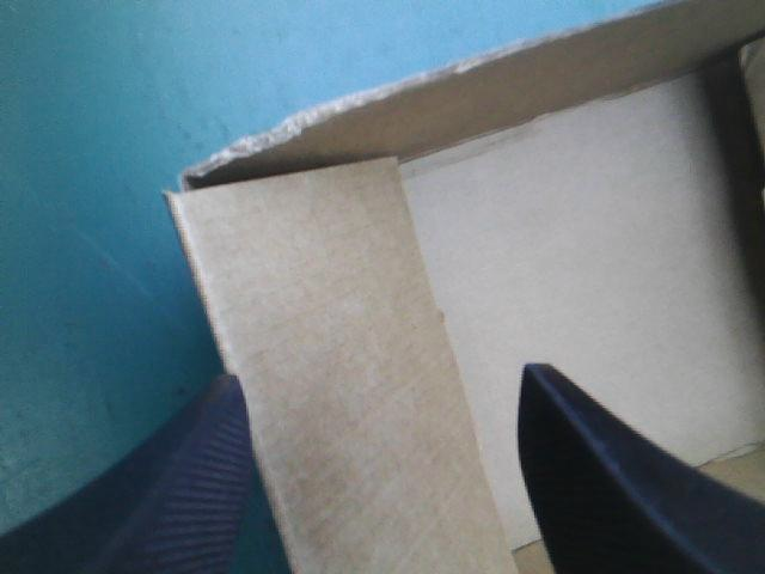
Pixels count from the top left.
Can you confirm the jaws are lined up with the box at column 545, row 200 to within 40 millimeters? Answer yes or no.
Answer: No
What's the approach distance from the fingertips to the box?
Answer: Approx. 165 millimeters
